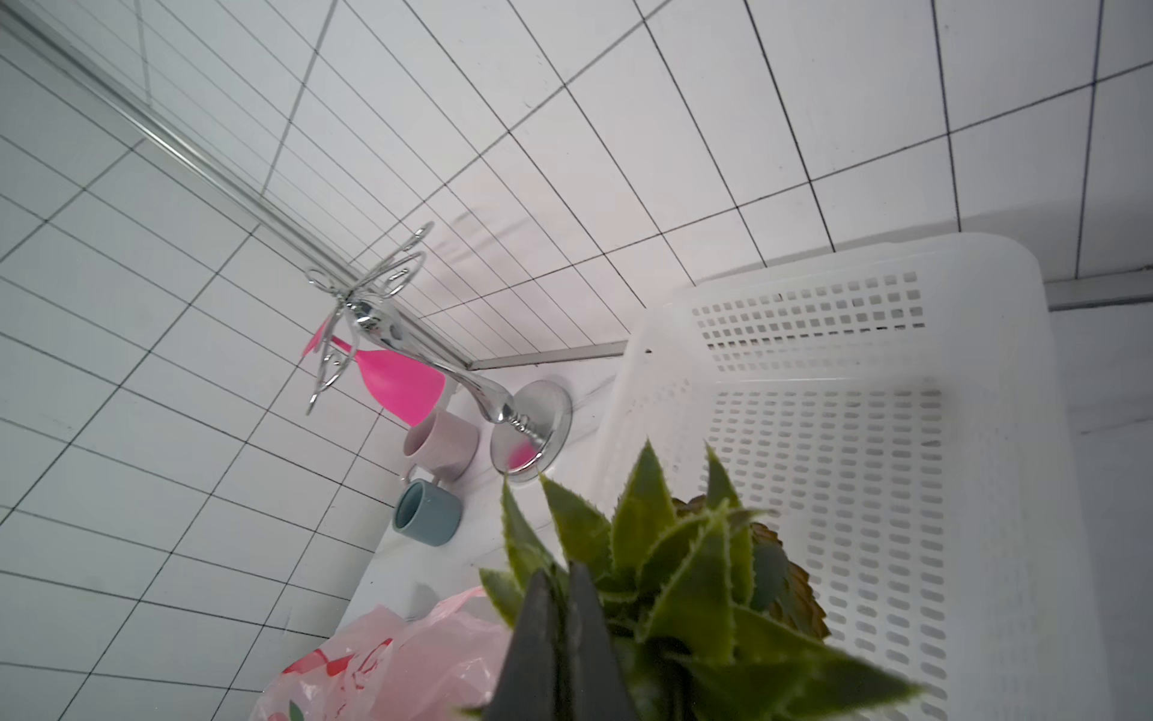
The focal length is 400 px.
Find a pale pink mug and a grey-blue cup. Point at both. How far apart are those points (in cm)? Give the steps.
Pale pink mug: at (442, 441), depth: about 64.6 cm
Grey-blue cup: at (426, 517), depth: about 57.4 cm
Gap in the image plane: about 8.6 cm
Depth gap = 64.6 - 57.4 = 7.2 cm
Straight-line distance = sqrt(gap in the image plane^2 + depth gap^2) = sqrt(8.6^2 + 7.2^2) = 11.2 cm
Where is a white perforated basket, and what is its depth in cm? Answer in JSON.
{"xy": [859, 371], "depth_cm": 33.2}
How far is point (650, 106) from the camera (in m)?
0.307
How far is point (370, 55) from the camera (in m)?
0.371
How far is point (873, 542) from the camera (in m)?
0.277
